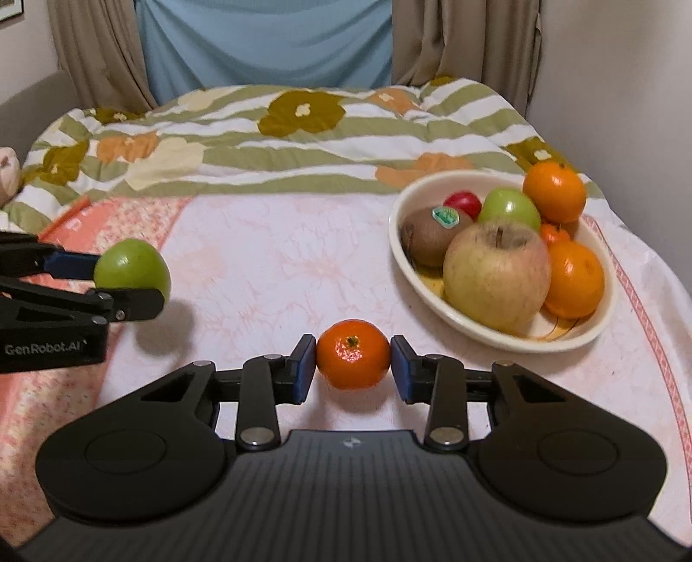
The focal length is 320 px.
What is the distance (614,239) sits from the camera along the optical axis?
0.915 ft

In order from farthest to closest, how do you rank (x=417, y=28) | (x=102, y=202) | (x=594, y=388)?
(x=417, y=28)
(x=102, y=202)
(x=594, y=388)

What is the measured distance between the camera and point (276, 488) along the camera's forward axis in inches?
1.70

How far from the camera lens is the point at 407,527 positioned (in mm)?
35

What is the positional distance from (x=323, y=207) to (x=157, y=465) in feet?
0.910

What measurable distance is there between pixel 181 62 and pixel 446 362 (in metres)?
1.639

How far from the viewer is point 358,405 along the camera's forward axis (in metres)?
0.175

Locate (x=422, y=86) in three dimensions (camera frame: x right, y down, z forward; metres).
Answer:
(0.278, -0.699, 1.089)

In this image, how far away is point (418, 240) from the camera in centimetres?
22.3

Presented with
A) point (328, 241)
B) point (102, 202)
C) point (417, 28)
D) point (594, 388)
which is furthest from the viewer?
point (417, 28)

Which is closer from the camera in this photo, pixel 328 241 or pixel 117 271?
pixel 117 271

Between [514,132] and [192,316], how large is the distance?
99.1cm

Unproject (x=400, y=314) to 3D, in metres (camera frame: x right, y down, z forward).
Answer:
(0.034, 0.032, 0.220)

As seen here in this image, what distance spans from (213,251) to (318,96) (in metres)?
0.784

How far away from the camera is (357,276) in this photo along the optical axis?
24.4cm

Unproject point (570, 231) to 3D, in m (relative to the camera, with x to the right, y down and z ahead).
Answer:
(0.206, -0.034, 0.252)

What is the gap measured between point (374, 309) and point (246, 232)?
138 mm

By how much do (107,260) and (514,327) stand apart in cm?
24.4

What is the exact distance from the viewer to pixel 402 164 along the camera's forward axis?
0.710m

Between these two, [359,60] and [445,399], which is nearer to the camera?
[445,399]

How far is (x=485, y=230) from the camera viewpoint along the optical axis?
18.8 cm

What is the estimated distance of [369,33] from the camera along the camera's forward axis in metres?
1.130

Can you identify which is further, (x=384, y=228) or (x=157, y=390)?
(x=384, y=228)
